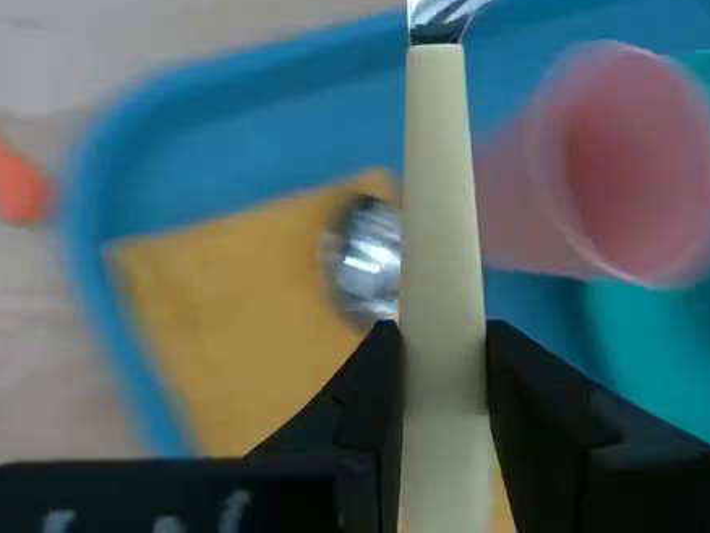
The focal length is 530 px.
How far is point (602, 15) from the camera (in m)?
0.31
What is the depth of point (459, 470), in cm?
9.2
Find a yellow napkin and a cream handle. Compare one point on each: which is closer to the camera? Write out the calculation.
Yellow napkin: at (248, 344), depth ≈ 20.7 cm
Cream handle: at (446, 436), depth ≈ 9.2 cm
Compare the depths: 9.2 < 20.7
Closer: cream handle
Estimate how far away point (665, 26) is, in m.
0.33
